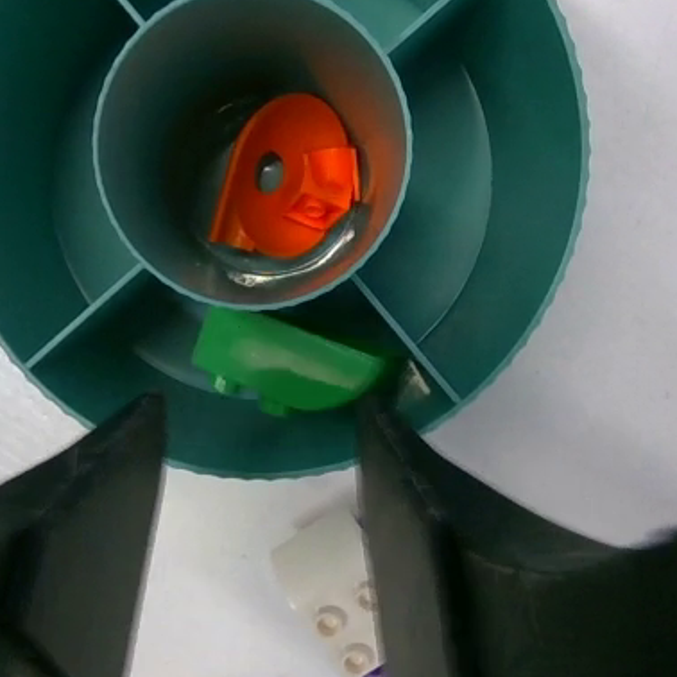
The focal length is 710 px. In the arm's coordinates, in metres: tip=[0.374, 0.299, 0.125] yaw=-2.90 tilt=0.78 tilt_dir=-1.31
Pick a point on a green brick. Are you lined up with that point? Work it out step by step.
Green brick: at (287, 360)
Going straight down, the gripper lands at: (270, 375)
Error right in the picture ≈ 0.005 m
Error up in the picture ≈ 0.005 m
Picture right, in the arm's axes = (cos(yaw), sin(yaw)) = (cos(-2.90), sin(-2.90)) = (-0.971, -0.239)
Picture up, in the arm's axes = (-sin(yaw), cos(yaw)) = (0.239, -0.971)
Move = error right × picture right + error up × picture up = 0.005 × (-0.971, -0.239) + 0.005 × (0.239, -0.971) = (-0.004, -0.006) m
New position = tip + move = (0.374, 0.299) + (-0.004, -0.006) = (0.370, 0.293) m
Distance to move = √((-0.004)² + (-0.006)²) = 0.007 m
Lined up (within 0.02 m)? 0.007 < 0.02, so yes
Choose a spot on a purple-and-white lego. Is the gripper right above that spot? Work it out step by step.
Purple-and-white lego: at (323, 586)
Going straight down, the gripper lands at: (270, 375)
Error right in the picture ≈ 0.015 m
Error up in the picture ≈ -0.076 m
Picture right, in the arm's axes = (cos(yaw), sin(yaw)) = (cos(-2.90), sin(-2.90)) = (-0.971, -0.239)
Picture up, in the arm's axes = (-sin(yaw), cos(yaw)) = (0.239, -0.971)
Move = error right × picture right + error up × picture up = 0.015 × (-0.971, -0.239) + (-0.076) × (0.239, -0.971) = (-0.033, 0.070) m
New position = tip + move = (0.374, 0.299) + (-0.033, 0.070) = (0.341, 0.369) m
Distance to move = √((-0.033)² + 0.070²) = 0.077 m
Lined up (within 0.02 m)? 0.077 ≥ 0.02, so no
